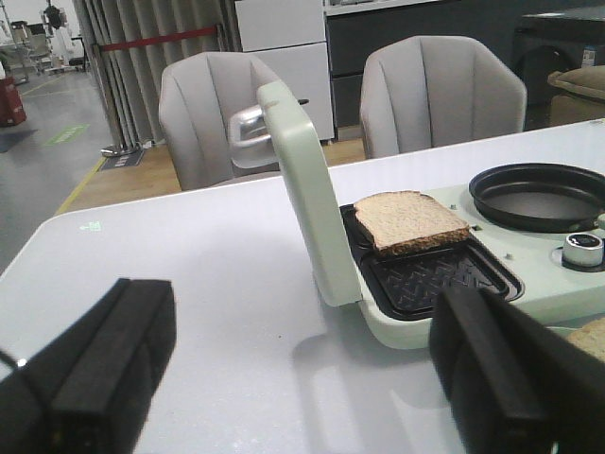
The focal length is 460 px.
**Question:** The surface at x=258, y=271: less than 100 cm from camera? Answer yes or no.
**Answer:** yes

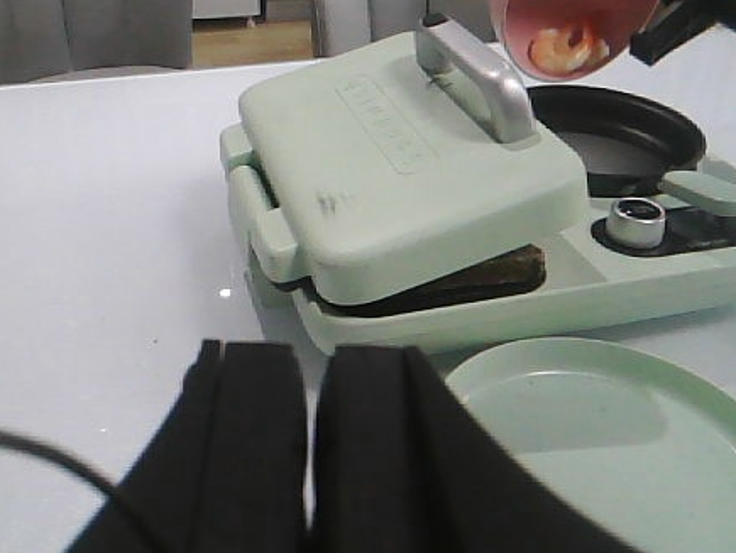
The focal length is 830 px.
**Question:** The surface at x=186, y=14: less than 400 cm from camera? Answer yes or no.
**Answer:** yes

